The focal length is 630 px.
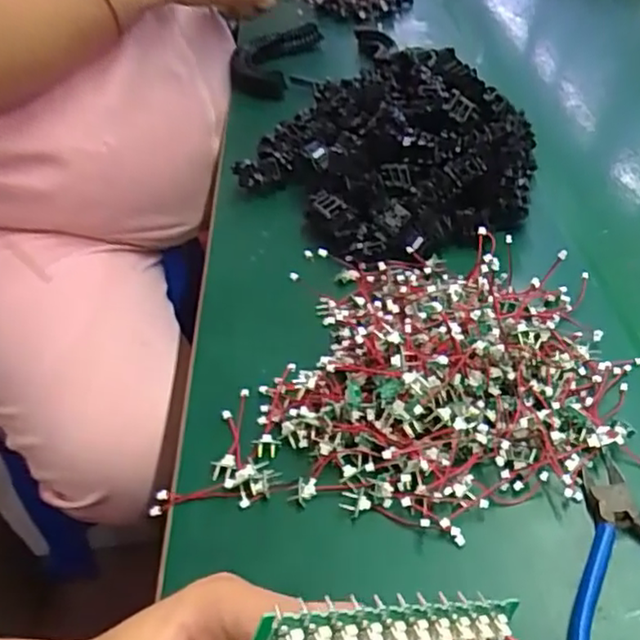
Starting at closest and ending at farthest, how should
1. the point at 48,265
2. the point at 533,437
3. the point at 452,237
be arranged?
the point at 533,437
the point at 452,237
the point at 48,265

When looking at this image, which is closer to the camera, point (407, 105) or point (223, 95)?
point (407, 105)

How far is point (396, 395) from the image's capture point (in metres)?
0.352

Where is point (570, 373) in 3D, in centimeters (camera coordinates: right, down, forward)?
(15.6, 3.4, 37.1)

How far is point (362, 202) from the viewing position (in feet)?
1.696

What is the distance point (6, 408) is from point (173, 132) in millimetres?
313

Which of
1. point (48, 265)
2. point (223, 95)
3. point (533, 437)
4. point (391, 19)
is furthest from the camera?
point (391, 19)

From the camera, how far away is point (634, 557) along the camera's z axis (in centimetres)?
29.4

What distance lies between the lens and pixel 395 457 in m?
0.343

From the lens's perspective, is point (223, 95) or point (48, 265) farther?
point (223, 95)

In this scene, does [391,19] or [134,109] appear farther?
[391,19]

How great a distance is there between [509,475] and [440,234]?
220mm

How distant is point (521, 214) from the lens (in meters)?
0.512

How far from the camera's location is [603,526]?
0.299 meters

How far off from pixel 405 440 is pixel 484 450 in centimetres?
4.5

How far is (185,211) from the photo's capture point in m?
0.748

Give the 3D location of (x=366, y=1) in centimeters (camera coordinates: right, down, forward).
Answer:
(7.8, -47.1, 97.8)

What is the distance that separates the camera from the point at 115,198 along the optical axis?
68.6 centimetres

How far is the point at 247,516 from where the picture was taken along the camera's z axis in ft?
1.175

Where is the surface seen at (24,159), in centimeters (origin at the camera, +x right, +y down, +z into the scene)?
(-26.0, -14.3, 65.7)

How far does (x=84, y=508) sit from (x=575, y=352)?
466 mm

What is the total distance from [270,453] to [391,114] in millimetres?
284

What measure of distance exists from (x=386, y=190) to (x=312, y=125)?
0.463 ft
